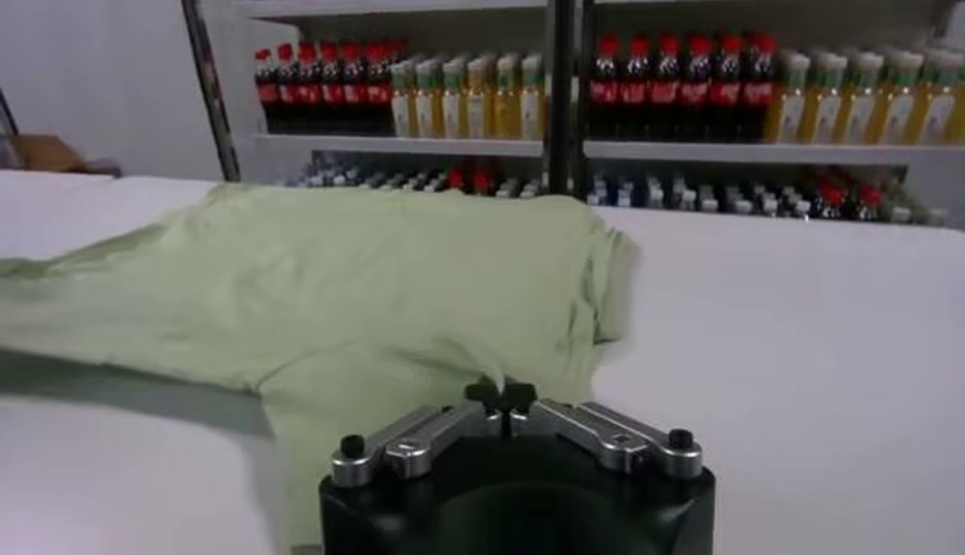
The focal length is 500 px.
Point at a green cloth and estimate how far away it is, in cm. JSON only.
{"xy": [336, 300], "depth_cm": 43.9}
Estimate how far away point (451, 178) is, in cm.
142.3
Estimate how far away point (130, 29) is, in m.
2.085
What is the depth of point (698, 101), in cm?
118.8
